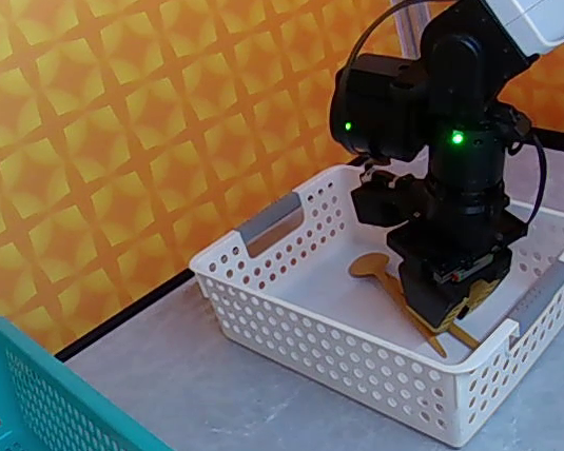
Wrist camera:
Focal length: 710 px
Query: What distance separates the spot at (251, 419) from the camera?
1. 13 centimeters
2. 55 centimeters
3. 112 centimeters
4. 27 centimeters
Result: 2
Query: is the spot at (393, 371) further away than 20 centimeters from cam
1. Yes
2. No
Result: 1
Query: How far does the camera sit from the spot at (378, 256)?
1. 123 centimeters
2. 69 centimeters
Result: 2
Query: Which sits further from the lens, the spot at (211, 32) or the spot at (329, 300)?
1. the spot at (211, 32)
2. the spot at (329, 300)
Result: 1
